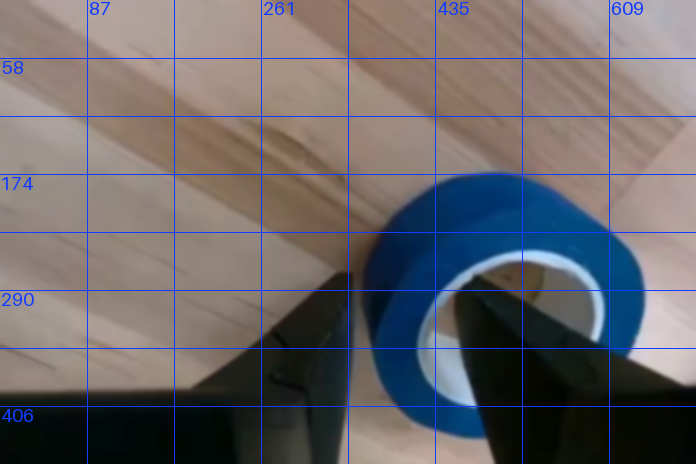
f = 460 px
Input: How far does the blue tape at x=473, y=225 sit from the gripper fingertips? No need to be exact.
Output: The Euclidean distance from the gripper fingertips to the blue tape at x=473, y=225 is 27 mm.
